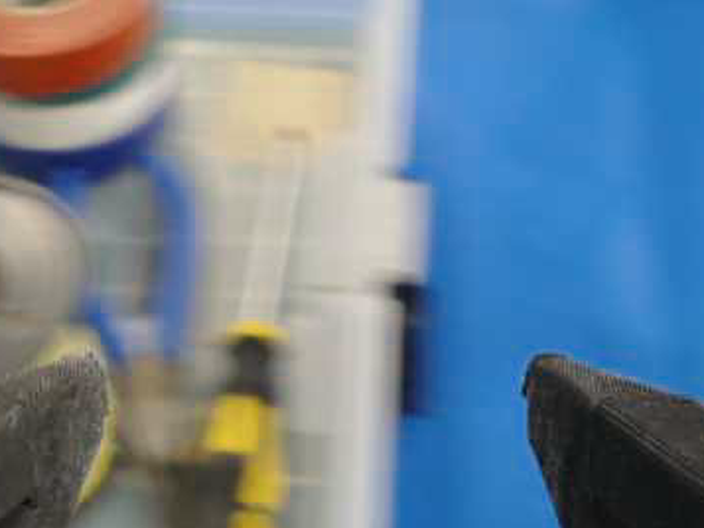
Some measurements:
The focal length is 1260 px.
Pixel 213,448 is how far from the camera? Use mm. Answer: ~374 millimetres
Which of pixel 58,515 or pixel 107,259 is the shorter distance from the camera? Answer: Pixel 58,515
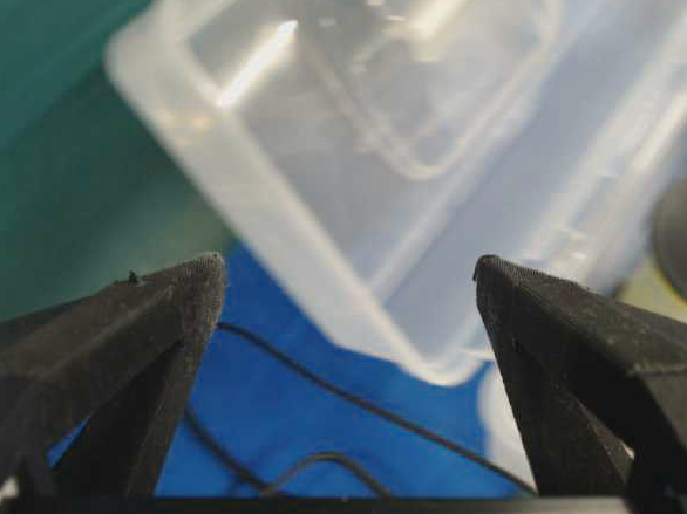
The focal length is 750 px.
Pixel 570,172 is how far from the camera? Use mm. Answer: ~357 millimetres
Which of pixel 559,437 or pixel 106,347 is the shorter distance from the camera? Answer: Pixel 106,347
